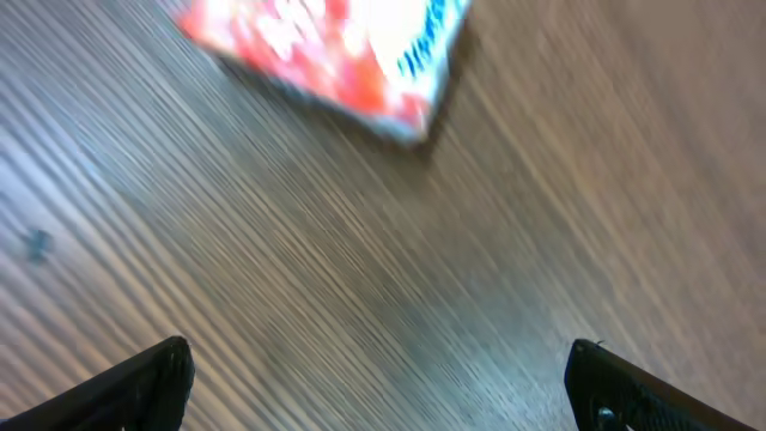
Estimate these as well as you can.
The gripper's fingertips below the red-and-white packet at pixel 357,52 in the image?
yep

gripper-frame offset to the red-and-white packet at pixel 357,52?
left by 0.6cm; up by 6.8cm; forward by 3.8cm

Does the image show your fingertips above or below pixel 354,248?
below

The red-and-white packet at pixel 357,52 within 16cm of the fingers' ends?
yep

